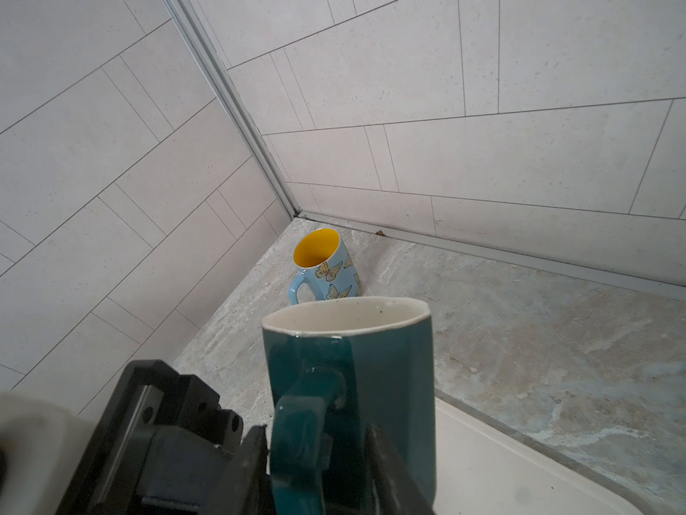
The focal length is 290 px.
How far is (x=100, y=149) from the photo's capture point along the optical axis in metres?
0.48

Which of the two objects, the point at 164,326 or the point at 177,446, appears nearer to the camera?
the point at 177,446

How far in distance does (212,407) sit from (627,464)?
0.38 m

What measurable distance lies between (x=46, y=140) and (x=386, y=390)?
2.080 ft

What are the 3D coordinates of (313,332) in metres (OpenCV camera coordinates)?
(-0.012, 0.027, 0.108)

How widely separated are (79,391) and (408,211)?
2.403ft

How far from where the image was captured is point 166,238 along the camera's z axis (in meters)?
0.59

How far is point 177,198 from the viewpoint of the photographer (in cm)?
59.3

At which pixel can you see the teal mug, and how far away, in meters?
(386, 380), 0.108 meters

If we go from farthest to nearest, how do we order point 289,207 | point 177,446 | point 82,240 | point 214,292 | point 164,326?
point 289,207 > point 214,292 > point 164,326 > point 82,240 > point 177,446

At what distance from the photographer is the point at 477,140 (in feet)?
1.35

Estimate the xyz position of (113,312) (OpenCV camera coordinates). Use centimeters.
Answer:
(-46.8, 10.3, 53.5)

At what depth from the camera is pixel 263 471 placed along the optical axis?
77 millimetres

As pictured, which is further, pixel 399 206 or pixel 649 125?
pixel 399 206

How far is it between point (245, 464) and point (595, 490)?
1.174 feet

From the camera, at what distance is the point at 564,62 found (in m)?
0.32

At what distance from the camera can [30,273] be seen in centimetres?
43.4

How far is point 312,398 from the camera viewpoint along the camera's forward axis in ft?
0.29

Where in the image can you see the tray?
[497, 468]
